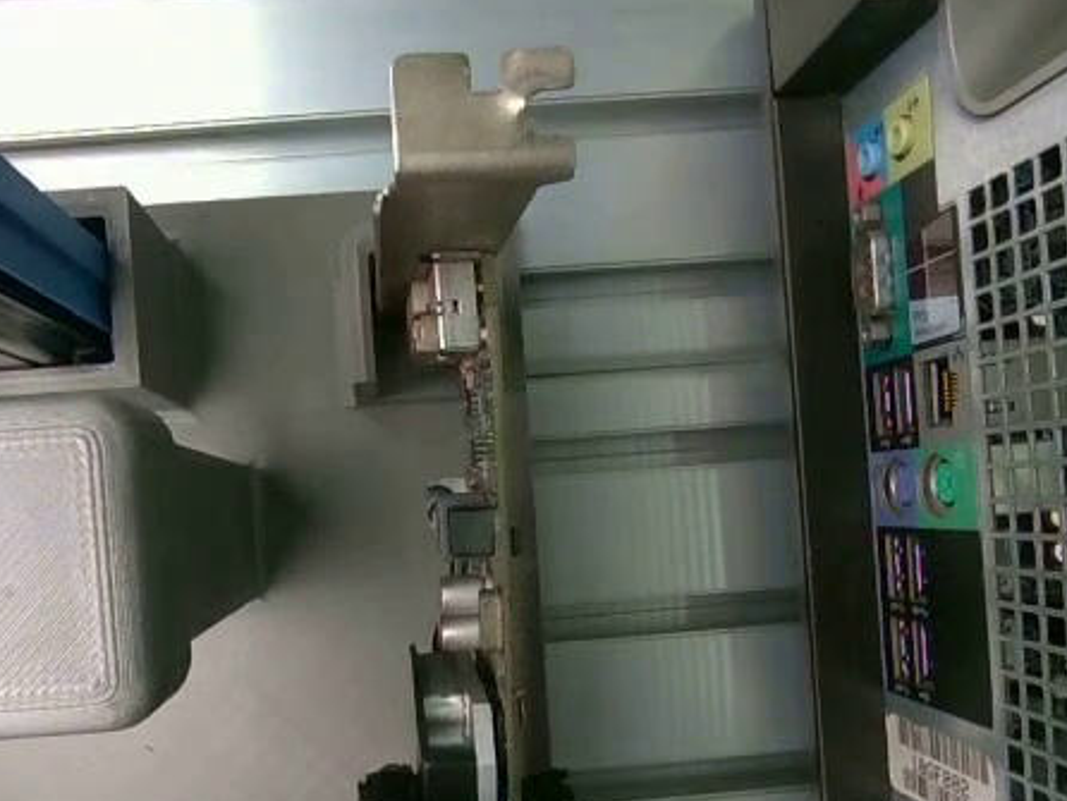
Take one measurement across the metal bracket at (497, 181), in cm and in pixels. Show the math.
Real span ≈ 1.9 cm
Edge pixels: (392, 184), (564, 180)
Span in pixels = sqrt((564 - 392)^2 + (184 - 180)^2) = 172 px
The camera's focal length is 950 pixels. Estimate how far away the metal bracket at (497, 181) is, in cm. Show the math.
Distance from the camera = focal length * real span / span in pixels = 950 * 1.9 / 172 = 10.5 cm
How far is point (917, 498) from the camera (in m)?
0.19
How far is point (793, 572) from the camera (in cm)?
22.4
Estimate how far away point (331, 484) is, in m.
0.22
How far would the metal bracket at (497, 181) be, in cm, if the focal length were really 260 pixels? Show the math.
Distance from the camera = focal length * real span / span in pixels = 260 * 1.9 / 172 = 2.9 cm
